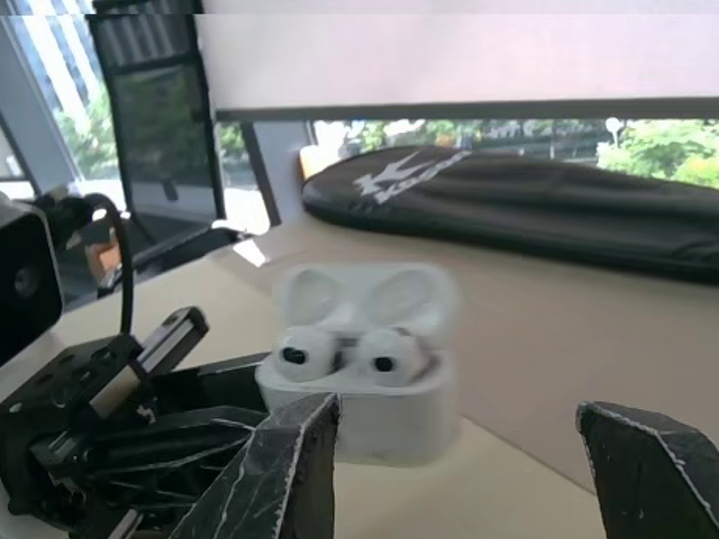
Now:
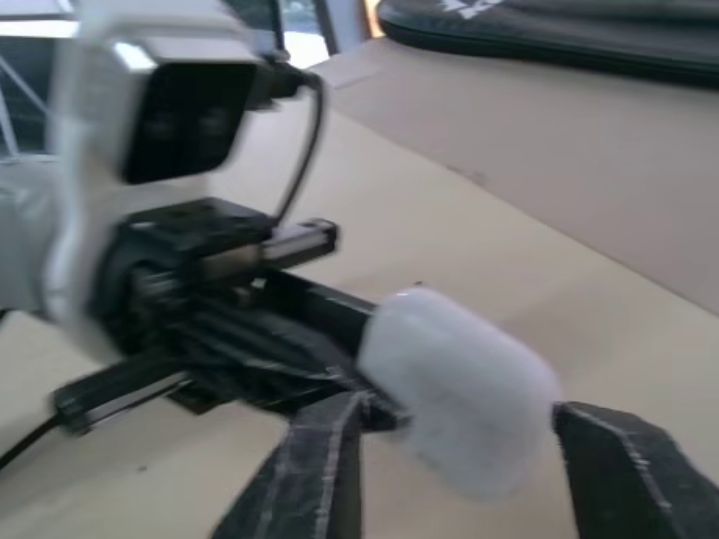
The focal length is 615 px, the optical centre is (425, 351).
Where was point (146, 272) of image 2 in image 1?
moved
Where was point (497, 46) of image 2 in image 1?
[410, 229]
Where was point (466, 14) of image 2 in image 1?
[380, 198]
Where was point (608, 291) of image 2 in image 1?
[514, 526]
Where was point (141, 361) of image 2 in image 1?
moved
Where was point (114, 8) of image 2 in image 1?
out of view
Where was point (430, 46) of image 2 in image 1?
[347, 226]
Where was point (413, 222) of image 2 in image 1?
hidden
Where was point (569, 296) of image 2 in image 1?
[470, 533]
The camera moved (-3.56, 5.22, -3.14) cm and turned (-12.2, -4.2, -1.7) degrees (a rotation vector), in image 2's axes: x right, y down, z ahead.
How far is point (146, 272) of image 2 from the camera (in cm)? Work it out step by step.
Match in image 1: it moved, so can't triangulate
Estimated depth ≈ 17.2 cm
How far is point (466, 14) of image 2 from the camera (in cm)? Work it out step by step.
Match in image 1: (380, 198)
Lens distortion: small
With the camera's turn undone = (380, 198) rotated by (12.2, 4.2, 1.7) degrees = (430, 49)
Disparity in x = 430 - 466 = -36 px
Pixels from centre = 430 - 425 = 5 px
Depth = (focal length × move right - pixels from centre × move ahead) / disparity = (615 × (-3.56) - 5 × (-3.14)) / (-36) = (-2189.4 - (-15.7)) / (-36) = -2173.7 / (-36) = 60.4 cm
